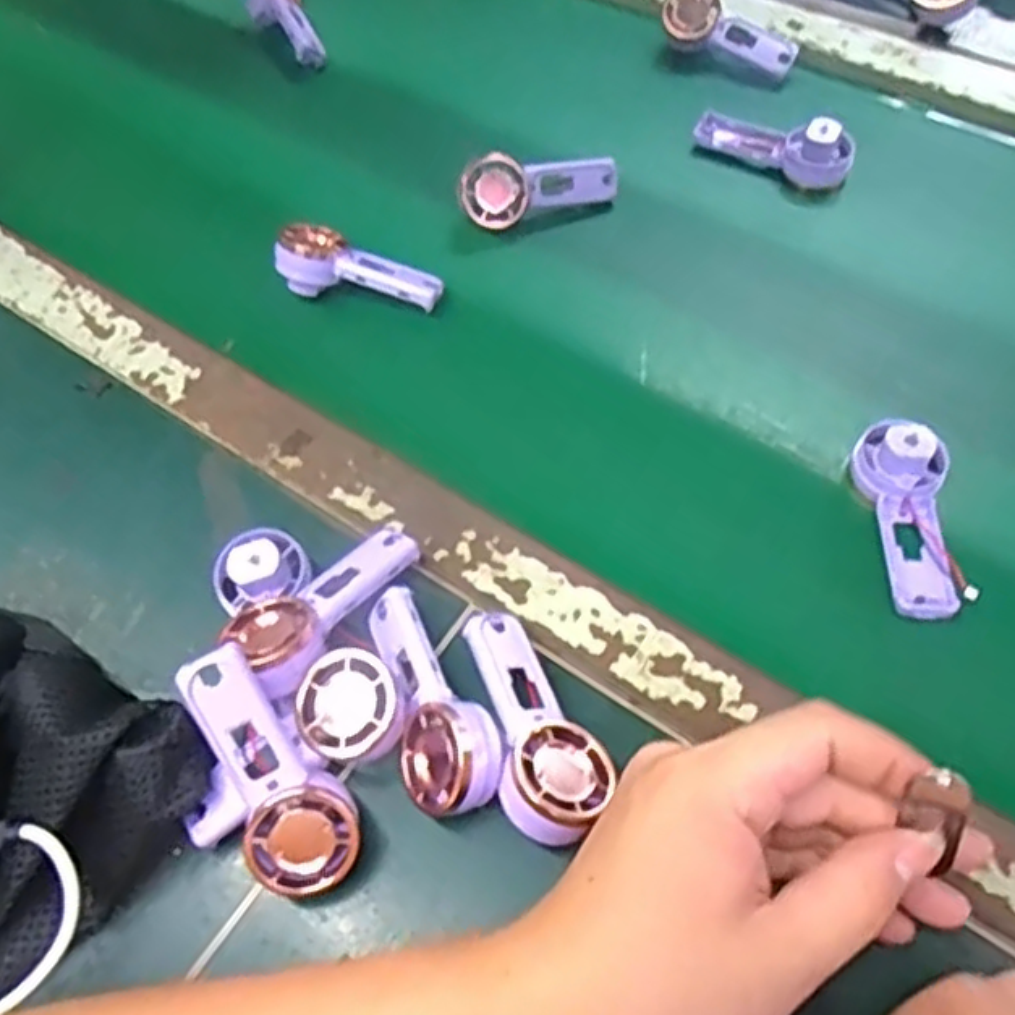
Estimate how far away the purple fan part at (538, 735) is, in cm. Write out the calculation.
Edge pixels: (462, 629), (594, 823)
Actual span: about 9.1 cm
Span in pixels = sqrt((594 - 462)^2 + (823 - 629)^2) = 235 px
Focal length: about 940 px
Distance = focal length * actual span / span in pixels = 940 * 9.1 / 235 = 36.4 cm
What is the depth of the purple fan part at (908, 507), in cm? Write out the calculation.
Edge pixels: (889, 419), (932, 621)
Actual span: about 9.1 cm
Span in pixels = sqrt((932 - 889)^2 + (621 - 419)^2) = 207 px
Distance = focal length * actual span / span in pixels = 940 * 9.1 / 207 = 41.3 cm
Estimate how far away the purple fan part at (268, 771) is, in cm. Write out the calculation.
Edge pixels: (176, 673), (337, 885)
Actual span: about 9.8 cm
Span in pixels = sqrt((337 - 176)^2 + (885 - 673)^2) = 266 px
Distance = focal length * actual span / span in pixels = 940 * 9.8 / 266 = 34.6 cm
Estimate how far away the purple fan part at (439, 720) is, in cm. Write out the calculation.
Edge pixels: (403, 586), (454, 816)
Actual span: about 9.3 cm
Span in pixels = sqrt((454 - 403)^2 + (816 - 586)^2) = 236 px
Distance = focal length * actual span / span in pixels = 940 * 9.3 / 236 = 37.0 cm
